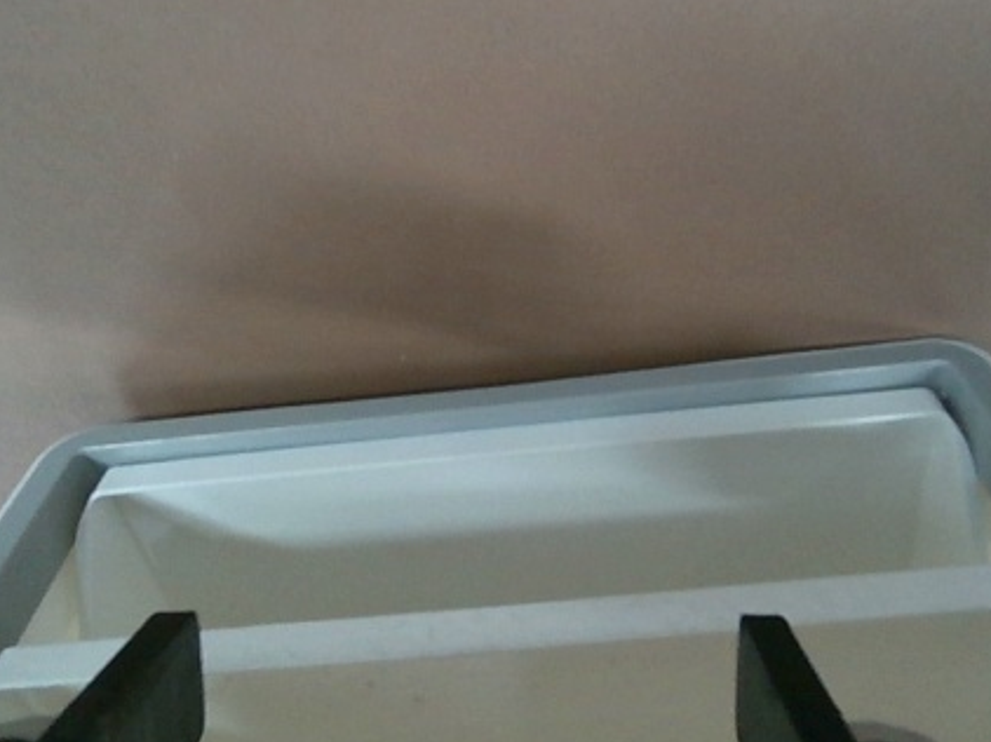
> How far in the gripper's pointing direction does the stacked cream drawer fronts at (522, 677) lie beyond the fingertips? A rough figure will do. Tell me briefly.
Still 4 cm.
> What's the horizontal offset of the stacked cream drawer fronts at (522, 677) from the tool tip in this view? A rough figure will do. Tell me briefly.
About 1 cm to the right.
